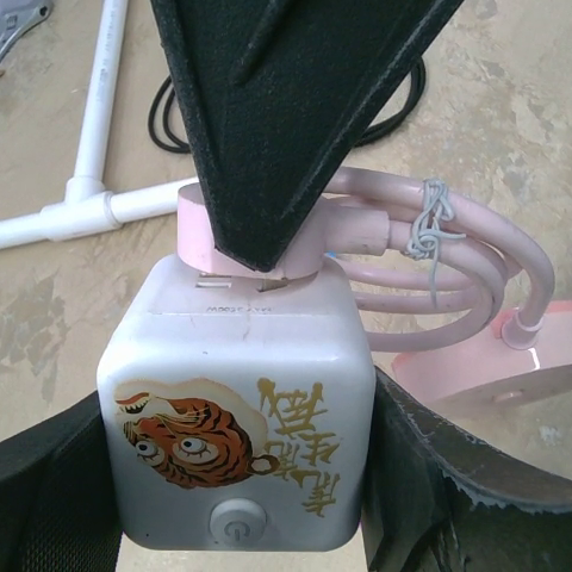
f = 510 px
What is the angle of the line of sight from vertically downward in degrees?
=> approx. 28°
